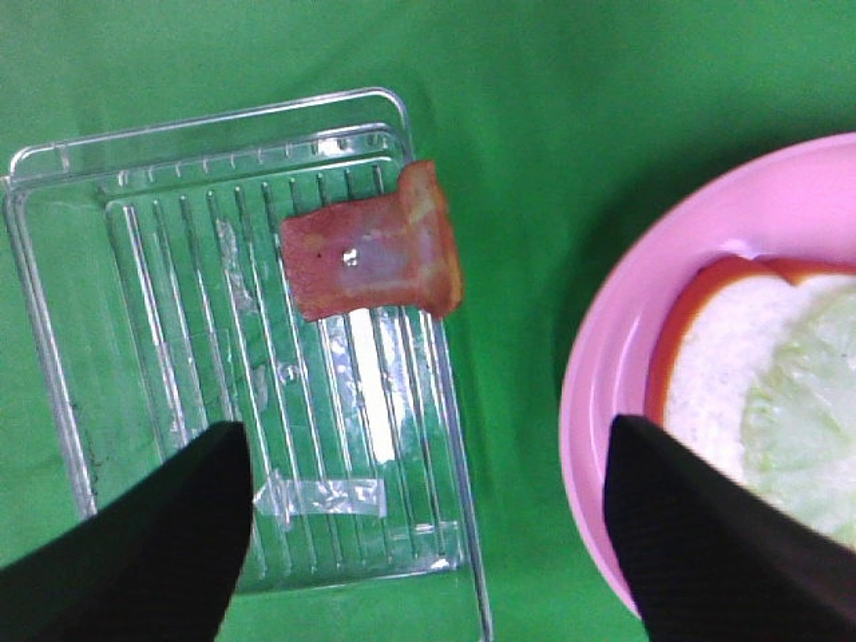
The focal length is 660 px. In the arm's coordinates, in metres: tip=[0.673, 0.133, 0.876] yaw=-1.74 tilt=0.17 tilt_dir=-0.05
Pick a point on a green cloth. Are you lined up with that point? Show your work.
Green cloth: at (569, 119)
Spot straight below the gripper: (426, 302)
Offset right in the picture ≈ 0.052 m
Offset up in the picture ≈ 0.072 m
Picture right, in the arm's axes = (cos(yaw), sin(yaw)) = (cos(-1.74), sin(-1.74)) = (-0.168, -0.986)
Picture up, in the arm's axes = (-sin(yaw), cos(yaw)) = (0.986, -0.168)
Move = offset right × picture right + offset up × picture up = 0.052 × (-0.168, -0.986) + 0.072 × (0.986, -0.168) = (0.062, -0.063) m
New position = tip + move = (0.673, 0.133) + (0.062, -0.063) = (0.735, 0.070) m
Length of the move = √(0.062² + (-0.063)²) = 0.088 m
Lined up (within 0.02 m)? 0.088 ≥ 0.02, so no
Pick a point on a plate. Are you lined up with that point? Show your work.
Plate: at (785, 203)
Spot straight below the gripper: (426, 302)
Offset right in the picture ≈ 0.127 m
Offset up in the picture ≈ 0.043 m
Picture right, in the arm's axes = (cos(yaw), sin(yaw)) = (cos(-1.74), sin(-1.74)) = (-0.168, -0.986)
Picture up, in the arm's axes = (-sin(yaw), cos(yaw)) = (0.986, -0.168)
Move = offset right × picture right + offset up × picture up = 0.127 × (-0.168, -0.986) + 0.043 × (0.986, -0.168) = (0.021, -0.132) m
New position = tip + move = (0.673, 0.133) + (0.021, -0.132) = (0.694, 0.001) m
Length of the move = √(0.021² + (-0.132)²) = 0.134 m
Lined up (within 0.02 m)? 0.134 ≥ 0.02, so no
